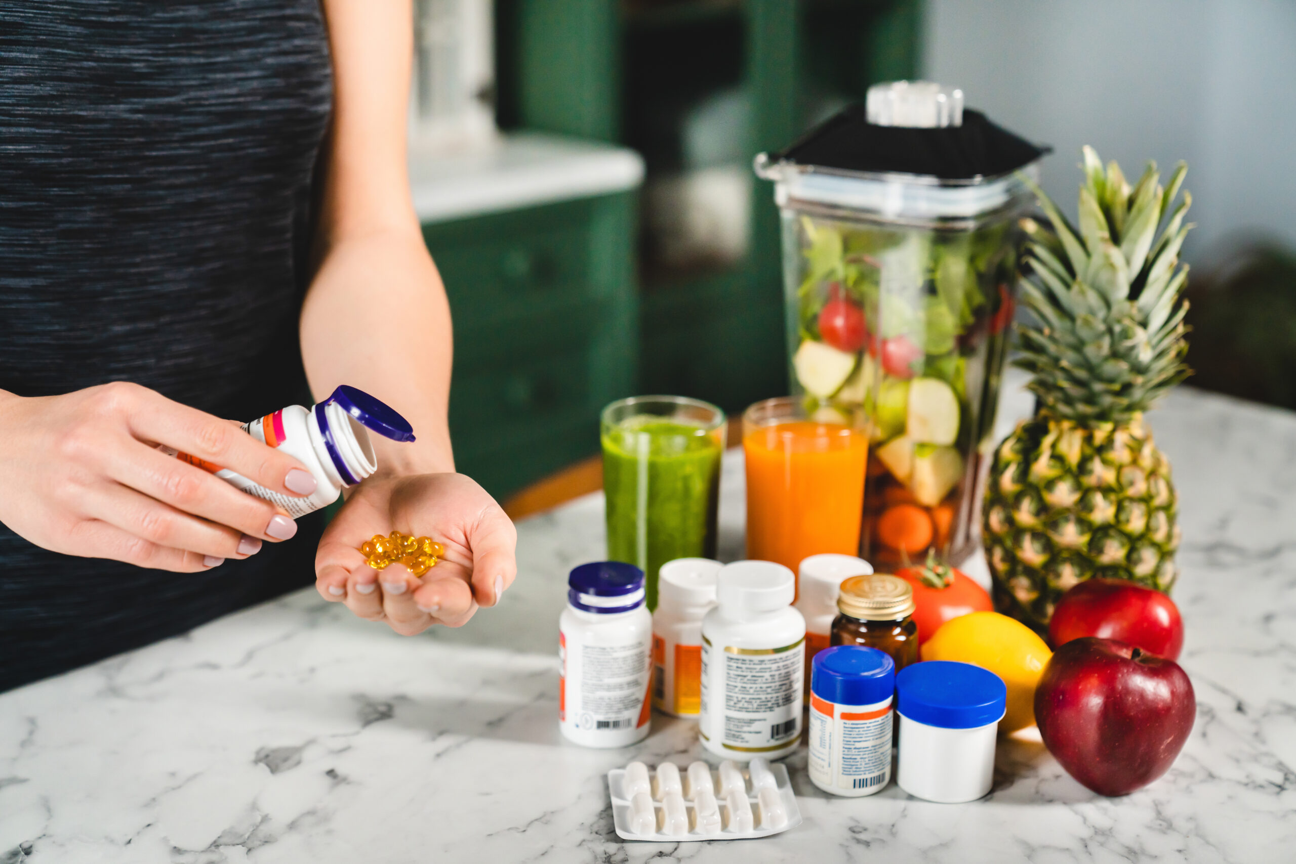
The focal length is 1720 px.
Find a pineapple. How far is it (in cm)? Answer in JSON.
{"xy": [1093, 395], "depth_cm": 97.3}
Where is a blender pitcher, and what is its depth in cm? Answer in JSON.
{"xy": [903, 299], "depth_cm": 102.8}
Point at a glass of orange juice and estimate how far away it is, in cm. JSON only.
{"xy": [801, 482], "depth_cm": 99.5}
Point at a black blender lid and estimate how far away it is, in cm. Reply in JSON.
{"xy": [913, 148], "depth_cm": 100.7}
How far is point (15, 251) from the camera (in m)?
0.93
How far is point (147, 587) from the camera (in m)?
1.02
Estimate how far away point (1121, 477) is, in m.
0.96
